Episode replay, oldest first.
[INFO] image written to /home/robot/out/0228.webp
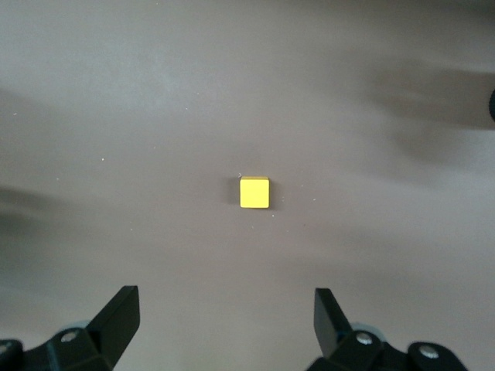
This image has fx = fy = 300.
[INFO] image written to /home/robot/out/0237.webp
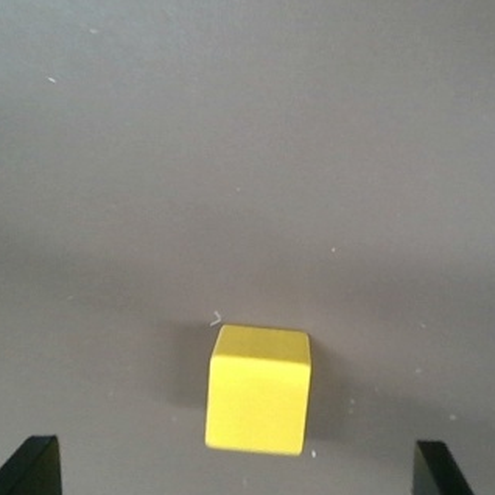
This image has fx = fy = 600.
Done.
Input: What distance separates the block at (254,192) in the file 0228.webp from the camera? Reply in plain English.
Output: The depth is 52.0 centimeters.
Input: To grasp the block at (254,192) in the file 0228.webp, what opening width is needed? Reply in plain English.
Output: I'd say 5.1 centimeters.
